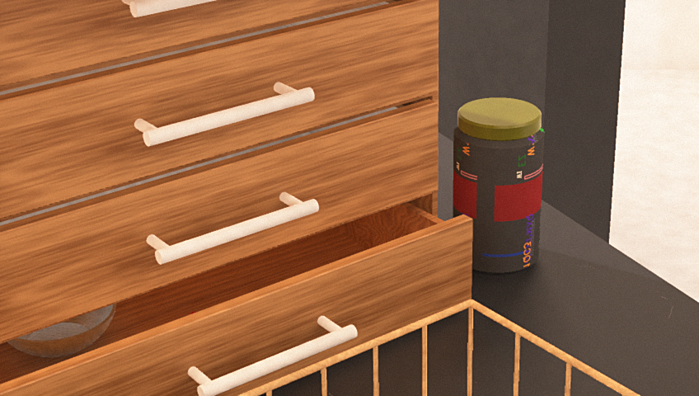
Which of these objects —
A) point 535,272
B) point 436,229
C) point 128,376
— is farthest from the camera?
point 535,272

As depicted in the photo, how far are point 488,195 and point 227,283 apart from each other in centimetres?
25.4

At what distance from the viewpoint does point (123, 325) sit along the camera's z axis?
1.093 meters

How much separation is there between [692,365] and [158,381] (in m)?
0.437

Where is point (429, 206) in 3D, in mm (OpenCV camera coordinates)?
(73, 8, 1136)

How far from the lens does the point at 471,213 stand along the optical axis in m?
1.157

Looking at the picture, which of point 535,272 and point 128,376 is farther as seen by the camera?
point 535,272

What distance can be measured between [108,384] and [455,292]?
337mm

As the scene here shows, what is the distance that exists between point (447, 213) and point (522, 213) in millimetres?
165

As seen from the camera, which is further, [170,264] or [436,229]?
[436,229]

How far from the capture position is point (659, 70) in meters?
4.153

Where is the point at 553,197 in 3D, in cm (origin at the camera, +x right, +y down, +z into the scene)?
(40.3, -0.1, 245.7)

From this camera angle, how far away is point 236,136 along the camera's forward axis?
960 millimetres

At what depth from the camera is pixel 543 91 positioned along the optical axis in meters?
2.355

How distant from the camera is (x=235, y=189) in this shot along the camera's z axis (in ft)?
3.202

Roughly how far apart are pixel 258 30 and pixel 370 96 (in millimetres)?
123

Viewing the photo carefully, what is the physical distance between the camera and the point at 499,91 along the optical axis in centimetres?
250.0

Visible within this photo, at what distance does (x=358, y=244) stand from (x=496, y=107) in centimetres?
19.4

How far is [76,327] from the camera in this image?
1.083 meters

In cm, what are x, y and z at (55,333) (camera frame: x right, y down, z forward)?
(-25.4, 11.7, 107.5)

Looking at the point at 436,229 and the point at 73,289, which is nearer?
the point at 73,289

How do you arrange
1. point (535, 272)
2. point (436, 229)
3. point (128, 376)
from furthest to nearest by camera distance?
point (535, 272) → point (436, 229) → point (128, 376)

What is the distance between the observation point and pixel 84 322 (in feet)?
3.570
